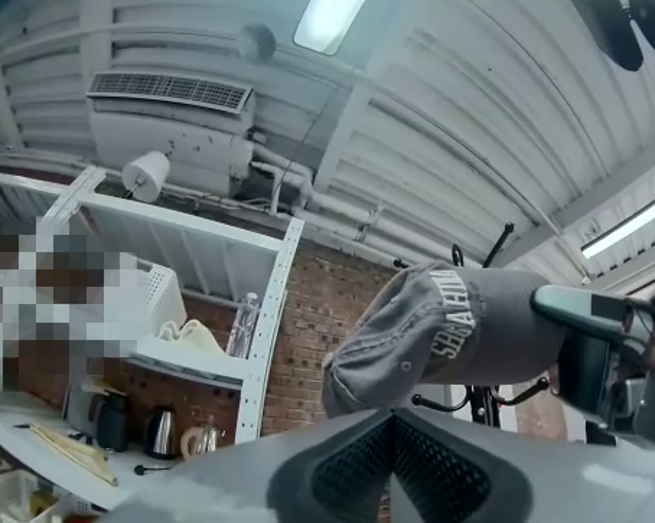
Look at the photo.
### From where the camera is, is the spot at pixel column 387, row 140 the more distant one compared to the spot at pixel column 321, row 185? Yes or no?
No.

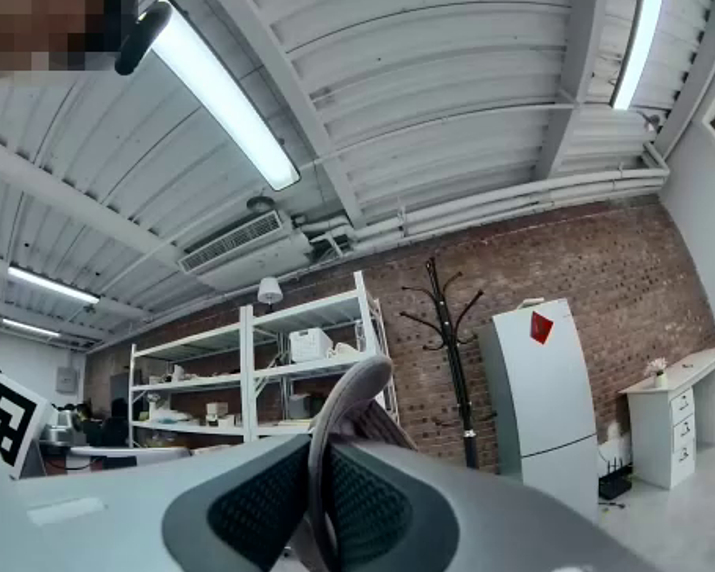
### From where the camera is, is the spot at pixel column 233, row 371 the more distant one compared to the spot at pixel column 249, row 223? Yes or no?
Yes.

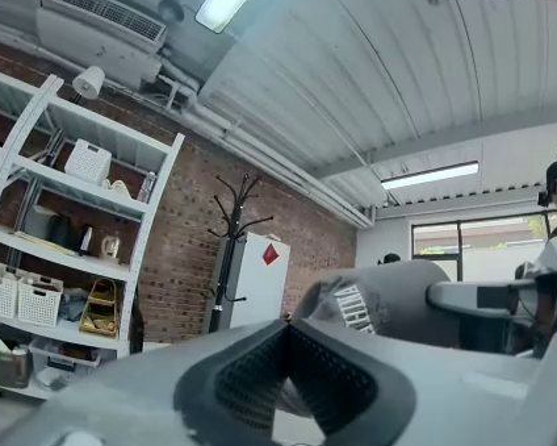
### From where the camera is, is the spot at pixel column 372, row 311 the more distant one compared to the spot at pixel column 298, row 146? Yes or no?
No.

